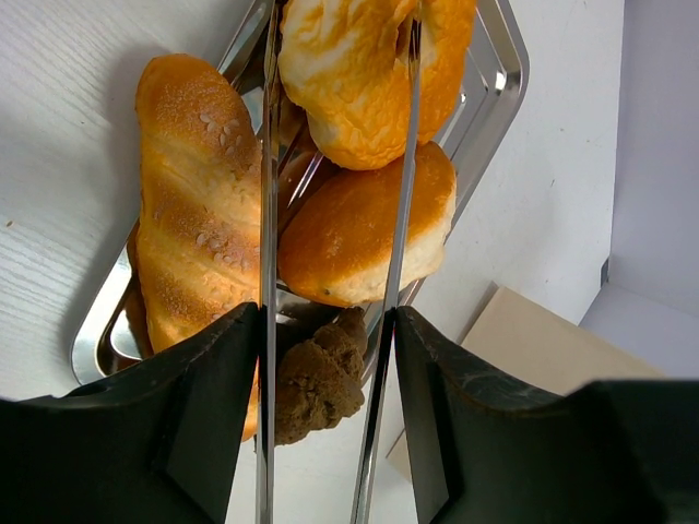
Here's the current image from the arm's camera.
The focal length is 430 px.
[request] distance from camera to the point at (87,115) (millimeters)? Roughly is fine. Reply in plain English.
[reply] Roughly 175 millimeters.
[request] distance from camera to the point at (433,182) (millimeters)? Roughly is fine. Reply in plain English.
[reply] Roughly 268 millimeters.
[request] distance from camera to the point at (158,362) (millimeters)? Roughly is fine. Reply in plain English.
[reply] Roughly 92 millimeters.
